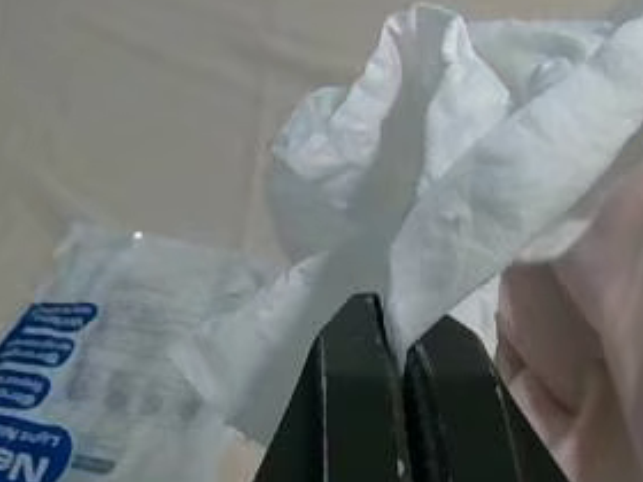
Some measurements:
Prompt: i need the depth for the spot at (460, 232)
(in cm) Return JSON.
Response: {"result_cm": 10.2}

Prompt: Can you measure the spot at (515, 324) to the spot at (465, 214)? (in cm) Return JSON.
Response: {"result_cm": 39.1}

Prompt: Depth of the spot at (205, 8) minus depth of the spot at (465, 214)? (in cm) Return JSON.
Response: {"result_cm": 70.5}

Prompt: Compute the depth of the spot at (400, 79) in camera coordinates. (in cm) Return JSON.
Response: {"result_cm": 13.1}

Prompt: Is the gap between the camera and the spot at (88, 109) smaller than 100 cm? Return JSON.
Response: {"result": true}

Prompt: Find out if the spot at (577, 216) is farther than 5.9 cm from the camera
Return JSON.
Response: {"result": true}

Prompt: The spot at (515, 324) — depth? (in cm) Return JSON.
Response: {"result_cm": 48.1}

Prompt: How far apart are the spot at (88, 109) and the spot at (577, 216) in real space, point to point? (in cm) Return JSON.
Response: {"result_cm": 64.6}

